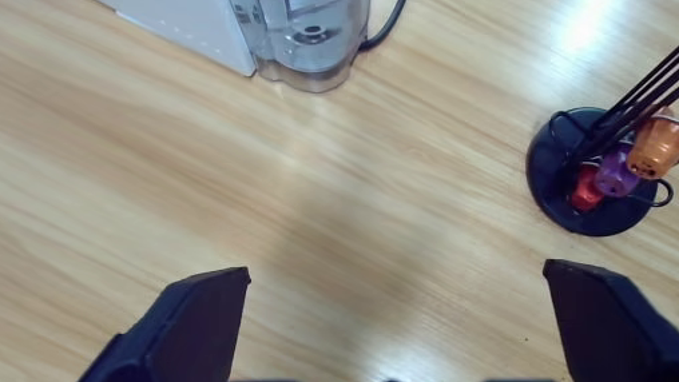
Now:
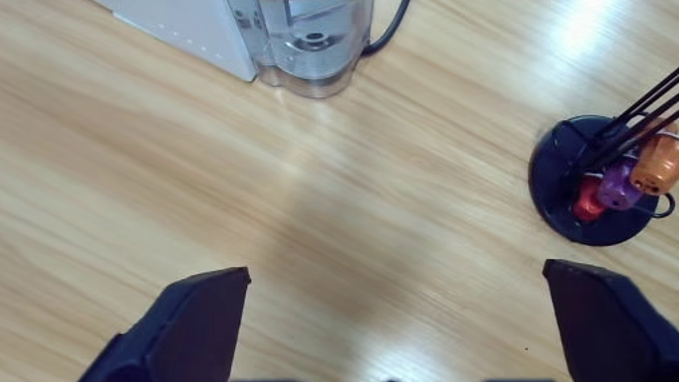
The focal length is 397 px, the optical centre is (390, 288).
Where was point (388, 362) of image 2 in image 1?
[389, 354]
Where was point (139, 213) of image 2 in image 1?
[140, 205]
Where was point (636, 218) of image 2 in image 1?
[635, 207]
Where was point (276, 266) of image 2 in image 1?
[275, 258]
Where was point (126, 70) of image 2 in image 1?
[128, 66]
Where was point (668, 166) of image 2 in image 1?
[665, 149]
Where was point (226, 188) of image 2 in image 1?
[226, 181]
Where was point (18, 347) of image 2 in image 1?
[17, 339]
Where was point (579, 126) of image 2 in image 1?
[576, 117]
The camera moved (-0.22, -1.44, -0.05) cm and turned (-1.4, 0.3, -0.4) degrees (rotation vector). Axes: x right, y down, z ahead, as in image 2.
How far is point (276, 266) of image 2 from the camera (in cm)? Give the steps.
In image 1: (275, 258)
Lens distortion: small
With the camera's turn undone = (275, 258) rotated by (1.4, -0.3, 0.4) degrees = (273, 247)
Shift in y = 247 − 266 = -19 px
Pixels from centre = 247 − 288 = -41 px
Depth = (focal length × move down − pixels from centre × move ahead) / shift = (397 × (-1.44) − (-41) × (-0.05)) / (-19) = (-571.68 − 2.05) / (-19) = -573.73 / (-19) = 30.2 cm
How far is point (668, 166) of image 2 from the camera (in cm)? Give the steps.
In image 1: (665, 149)
Lens distortion: small
With the camera's turn undone = (665, 149) rotated by (1.4, -0.3, 0.4) degrees = (665, 140)
Shift in y = 140 − 166 = -26 px
Pixels from centre = 140 − 288 = -148 px
Depth = (focal length × move down − pixels from centre × move ahead) / shift = (397 × (-1.44) − (-148) × (-0.05)) / (-26) = (-571.68 − 7.4) / (-26) = -579.08 / (-26) = 22.3 cm
